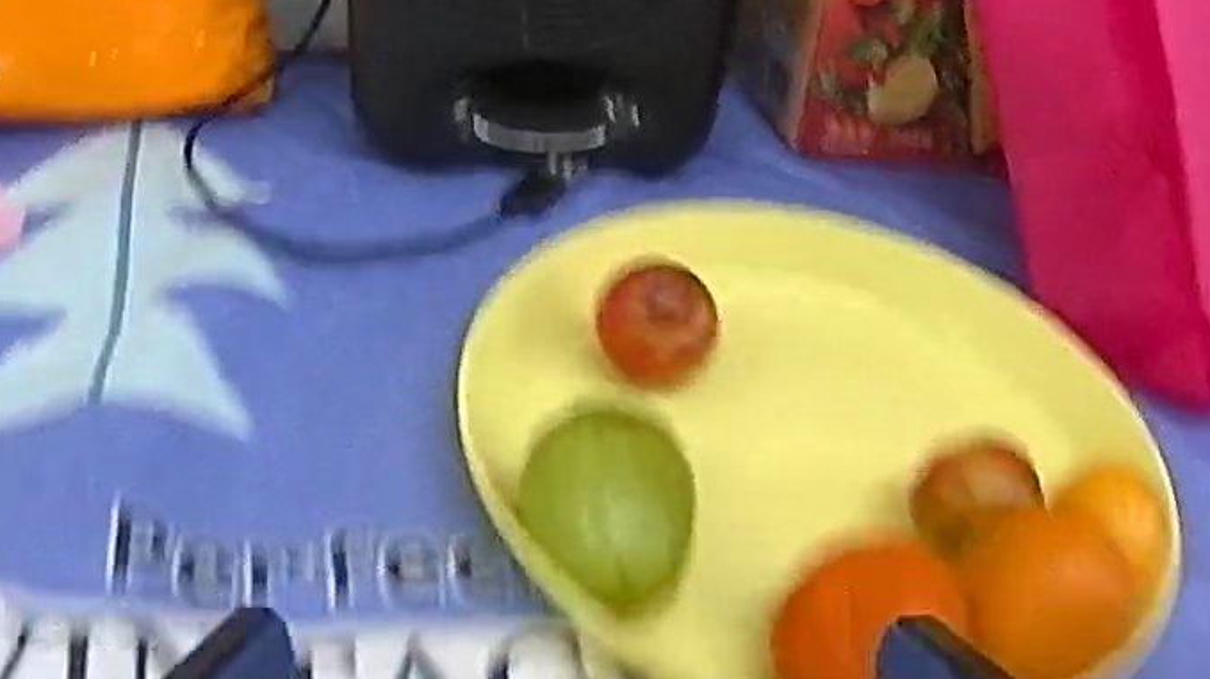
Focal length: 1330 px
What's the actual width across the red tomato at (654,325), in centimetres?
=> Best guess: 3.1 centimetres.
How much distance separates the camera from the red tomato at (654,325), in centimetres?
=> Roughly 33.2 centimetres from the viewpoint.
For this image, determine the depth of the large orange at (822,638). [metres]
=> Estimated at 0.255 metres.
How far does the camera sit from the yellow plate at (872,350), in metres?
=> It's about 0.376 metres away.
